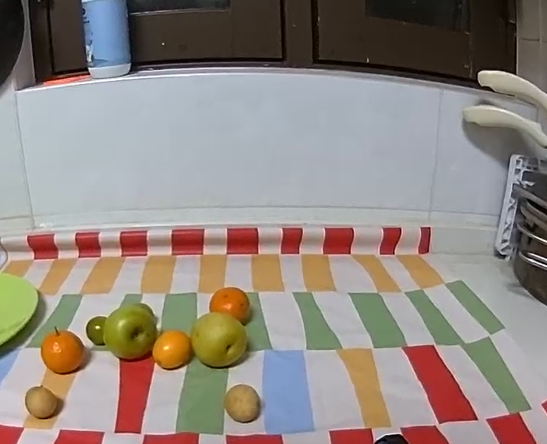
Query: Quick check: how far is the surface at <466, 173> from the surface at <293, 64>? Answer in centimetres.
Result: 30.2cm or so.
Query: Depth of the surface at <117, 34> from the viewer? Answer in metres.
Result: The camera is 0.546m from the surface at <117, 34>.
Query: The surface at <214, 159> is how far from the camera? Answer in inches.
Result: It's 23.9in away.
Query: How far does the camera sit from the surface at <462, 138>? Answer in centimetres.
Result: That's 63.8cm.
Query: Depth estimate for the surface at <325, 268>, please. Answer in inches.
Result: Maybe 23.7in.
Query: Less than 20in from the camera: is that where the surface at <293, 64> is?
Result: No.
